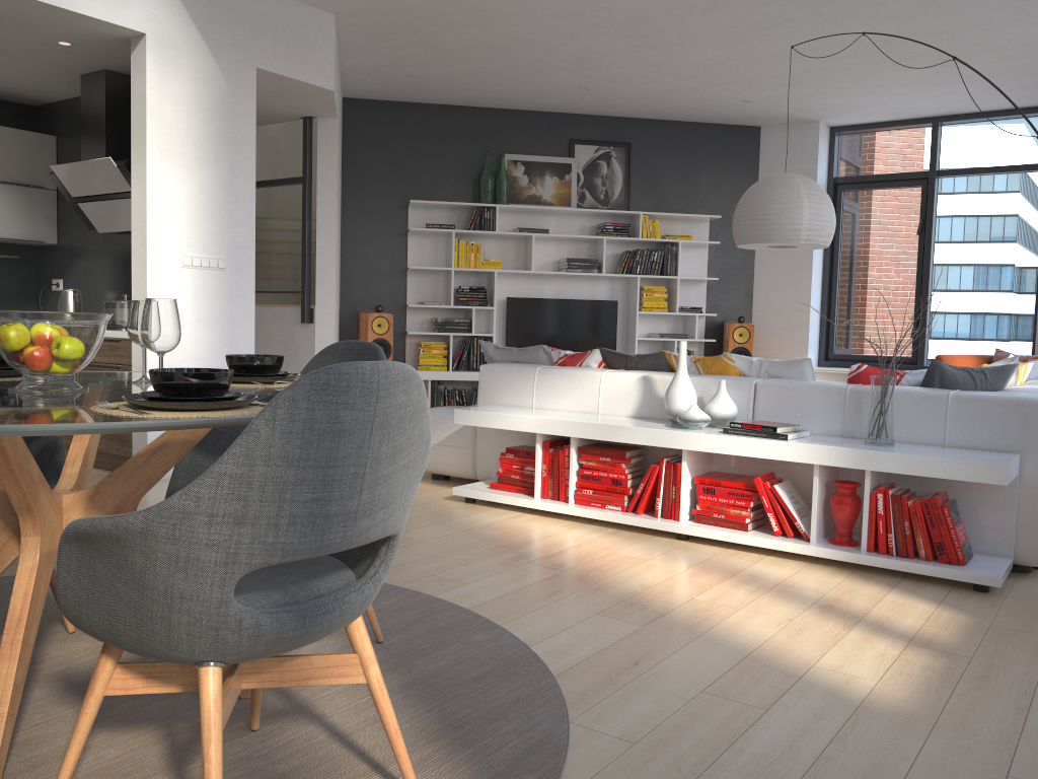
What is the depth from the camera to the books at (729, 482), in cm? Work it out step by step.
Edges: (695, 476), (755, 484)
Real size across the line of sight ≈ 27.9 cm
Apparent size = √((755 - 695)² + (484 - 476)²) = 61 px
Focal length ≈ 900 px
Depth = focal length · real size / apparent size = 900 · 27.9 / 61 = 411.6 cm
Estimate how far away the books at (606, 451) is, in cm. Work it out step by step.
Edges: (578, 448), (643, 453)
Real size across the line of sight ≈ 32.2 cm
Apparent size = √((643 - 578)² + (453 - 448)²) = 65 px
Depth = focal length · real size / apparent size = 900 · 32.2 / 65 = 445.8 cm
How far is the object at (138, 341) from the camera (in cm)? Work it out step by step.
Edges: (133, 300), (141, 388)
Real size across the line of sight ≈ 23.7 cm
Apparent size = √((141 - 133)² + (388 - 300)²) = 88 px
Depth = focal length · real size / apparent size = 900 · 23.7 / 88 = 242.4 cm
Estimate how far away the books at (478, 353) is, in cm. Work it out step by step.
Edges: (476, 337), (476, 370)
Real size across the line of sight ≈ 31.5 cm
Apparent size = 370 - 337 = 33 px
Depth = focal length · real size / apparent size = 900 · 31.5 / 33 = 859.1 cm
